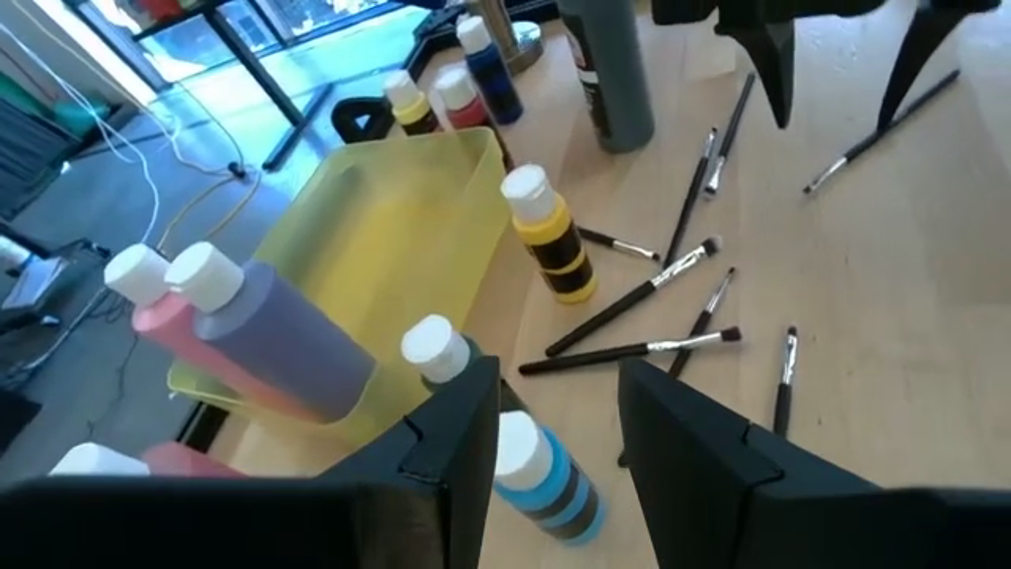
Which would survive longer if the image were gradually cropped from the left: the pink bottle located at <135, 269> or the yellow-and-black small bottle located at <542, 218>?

The yellow-and-black small bottle.

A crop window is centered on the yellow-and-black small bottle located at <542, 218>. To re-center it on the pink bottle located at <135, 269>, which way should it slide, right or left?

Left.

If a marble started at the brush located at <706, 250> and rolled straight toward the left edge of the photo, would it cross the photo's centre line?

Yes.

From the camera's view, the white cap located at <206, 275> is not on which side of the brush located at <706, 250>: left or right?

Right.

